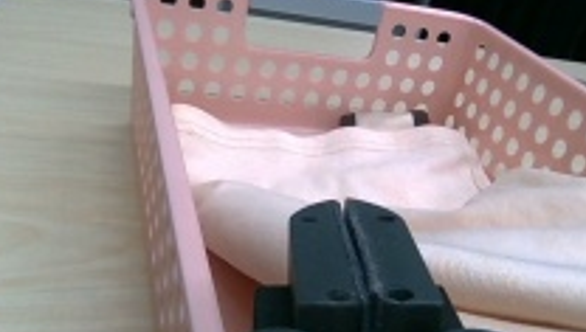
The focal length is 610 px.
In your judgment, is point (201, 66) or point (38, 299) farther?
point (201, 66)

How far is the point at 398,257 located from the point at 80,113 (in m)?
0.289

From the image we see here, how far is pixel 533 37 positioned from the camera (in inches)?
110.59

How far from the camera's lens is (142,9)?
257mm

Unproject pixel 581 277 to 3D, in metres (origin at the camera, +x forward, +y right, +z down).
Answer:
(0.147, 0.070, 0.027)

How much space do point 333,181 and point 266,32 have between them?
0.279 metres

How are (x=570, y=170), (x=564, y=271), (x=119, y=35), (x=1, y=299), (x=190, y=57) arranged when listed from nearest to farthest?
(x=564, y=271), (x=1, y=299), (x=570, y=170), (x=190, y=57), (x=119, y=35)

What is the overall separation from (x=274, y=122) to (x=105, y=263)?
0.159 m

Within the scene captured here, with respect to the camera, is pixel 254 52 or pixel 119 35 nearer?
pixel 254 52

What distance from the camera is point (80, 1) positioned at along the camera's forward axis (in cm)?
52.0

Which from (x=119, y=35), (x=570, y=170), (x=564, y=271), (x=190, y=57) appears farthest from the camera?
(x=119, y=35)

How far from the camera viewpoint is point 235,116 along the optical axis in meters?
0.361

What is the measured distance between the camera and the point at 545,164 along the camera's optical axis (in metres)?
0.311

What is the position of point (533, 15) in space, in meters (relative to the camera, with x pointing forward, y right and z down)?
(2.748, 1.057, -0.659)

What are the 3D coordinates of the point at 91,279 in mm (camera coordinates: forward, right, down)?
(229, -77, 43)

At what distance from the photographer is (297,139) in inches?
13.49

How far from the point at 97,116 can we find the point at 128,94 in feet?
0.126

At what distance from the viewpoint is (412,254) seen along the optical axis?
8.9 centimetres

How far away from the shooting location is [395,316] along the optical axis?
77 millimetres

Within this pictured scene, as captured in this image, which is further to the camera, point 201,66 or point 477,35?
point 477,35

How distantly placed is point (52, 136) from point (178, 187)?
0.668 feet

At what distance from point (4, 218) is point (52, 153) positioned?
5.9cm

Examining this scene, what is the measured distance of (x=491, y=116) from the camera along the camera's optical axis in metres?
0.352
